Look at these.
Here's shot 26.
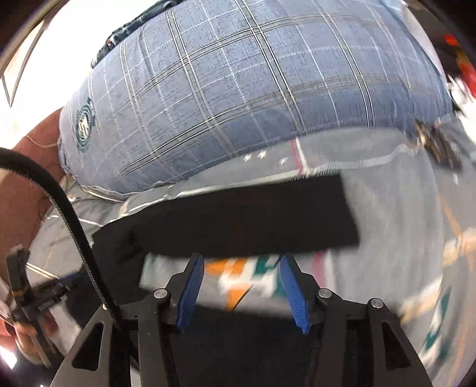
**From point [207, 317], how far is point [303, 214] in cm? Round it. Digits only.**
15

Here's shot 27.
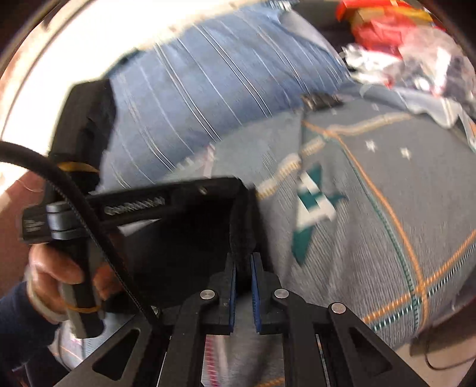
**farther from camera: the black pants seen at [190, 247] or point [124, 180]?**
point [124, 180]

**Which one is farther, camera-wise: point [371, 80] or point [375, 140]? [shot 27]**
point [371, 80]

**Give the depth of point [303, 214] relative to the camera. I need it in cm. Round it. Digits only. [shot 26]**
20

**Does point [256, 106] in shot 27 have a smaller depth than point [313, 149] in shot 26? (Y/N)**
N

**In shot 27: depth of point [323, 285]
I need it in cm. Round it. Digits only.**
10

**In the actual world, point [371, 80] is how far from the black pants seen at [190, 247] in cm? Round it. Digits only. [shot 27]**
51

